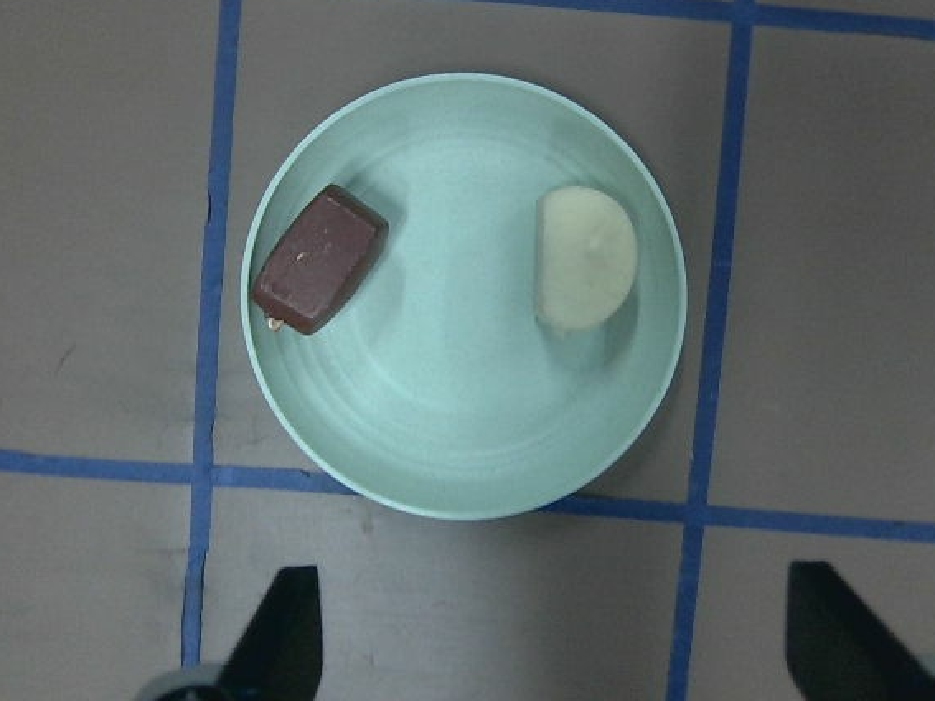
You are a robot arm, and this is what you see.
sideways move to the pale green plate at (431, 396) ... left 4 centimeters
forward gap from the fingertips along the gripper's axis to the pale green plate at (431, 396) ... 21 centimeters
